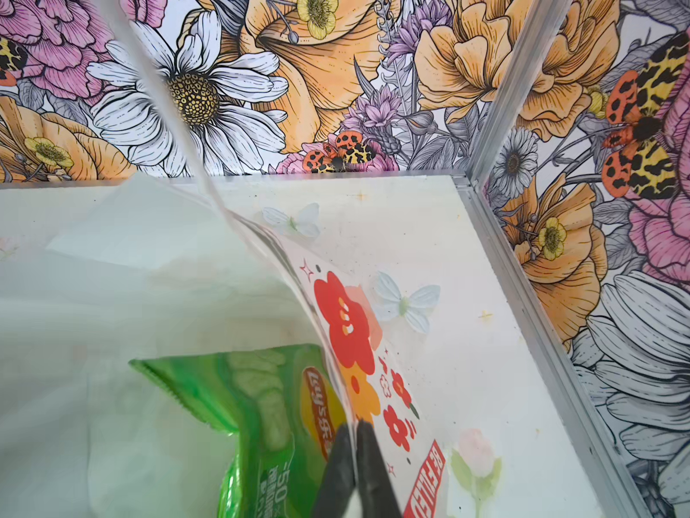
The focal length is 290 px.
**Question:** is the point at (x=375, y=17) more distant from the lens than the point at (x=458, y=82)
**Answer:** no

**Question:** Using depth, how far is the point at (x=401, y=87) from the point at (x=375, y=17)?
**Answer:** about 0.111 metres

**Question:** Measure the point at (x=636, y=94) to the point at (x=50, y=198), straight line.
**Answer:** about 0.901 metres

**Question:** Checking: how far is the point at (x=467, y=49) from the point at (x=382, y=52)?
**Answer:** about 0.145 metres

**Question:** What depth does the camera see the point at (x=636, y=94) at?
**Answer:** about 0.335 metres

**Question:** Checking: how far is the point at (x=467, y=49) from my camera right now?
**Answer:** about 0.495 metres

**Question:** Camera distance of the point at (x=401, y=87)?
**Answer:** about 0.533 metres

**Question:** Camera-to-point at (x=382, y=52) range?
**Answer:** about 0.489 metres

